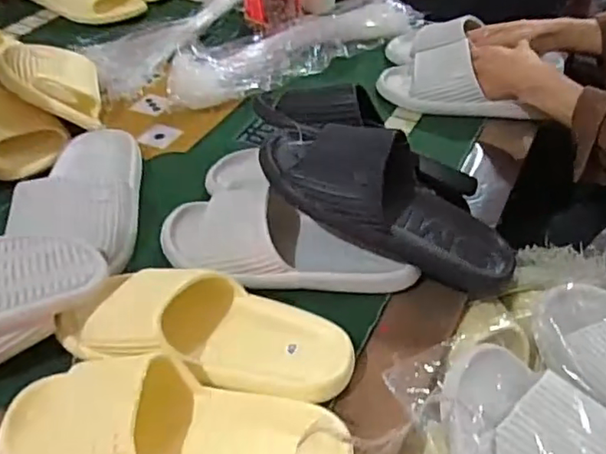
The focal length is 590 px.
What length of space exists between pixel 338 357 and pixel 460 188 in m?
0.24

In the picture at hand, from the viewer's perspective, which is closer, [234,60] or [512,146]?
[512,146]

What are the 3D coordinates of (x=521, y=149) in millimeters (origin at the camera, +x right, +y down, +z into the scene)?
(288, -102, 745)

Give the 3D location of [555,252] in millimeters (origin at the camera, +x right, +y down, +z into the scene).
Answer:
(282, 28, 626)

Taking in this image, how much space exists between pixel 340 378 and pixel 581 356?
8.31 inches

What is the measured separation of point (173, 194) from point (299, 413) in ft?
1.14

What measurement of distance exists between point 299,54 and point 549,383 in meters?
0.63

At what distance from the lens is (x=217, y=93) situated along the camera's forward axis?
2.730 ft

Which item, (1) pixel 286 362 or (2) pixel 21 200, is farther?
(2) pixel 21 200

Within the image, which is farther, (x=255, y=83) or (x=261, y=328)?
(x=255, y=83)

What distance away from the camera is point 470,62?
0.78 m

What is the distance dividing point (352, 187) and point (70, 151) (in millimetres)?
346

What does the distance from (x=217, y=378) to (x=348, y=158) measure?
232mm

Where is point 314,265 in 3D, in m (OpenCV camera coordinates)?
(0.014, 0.038, 0.593)

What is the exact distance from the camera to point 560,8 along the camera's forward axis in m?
0.95

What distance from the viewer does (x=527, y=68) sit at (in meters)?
0.71

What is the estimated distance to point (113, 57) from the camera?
0.90 metres

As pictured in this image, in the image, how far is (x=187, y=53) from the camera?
0.82m

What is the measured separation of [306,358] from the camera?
509mm

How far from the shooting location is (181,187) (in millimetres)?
740

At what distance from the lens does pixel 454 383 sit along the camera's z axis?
468 mm

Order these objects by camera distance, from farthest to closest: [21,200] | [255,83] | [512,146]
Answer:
[255,83] > [512,146] > [21,200]

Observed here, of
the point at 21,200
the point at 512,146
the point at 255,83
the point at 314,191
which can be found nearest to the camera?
the point at 314,191
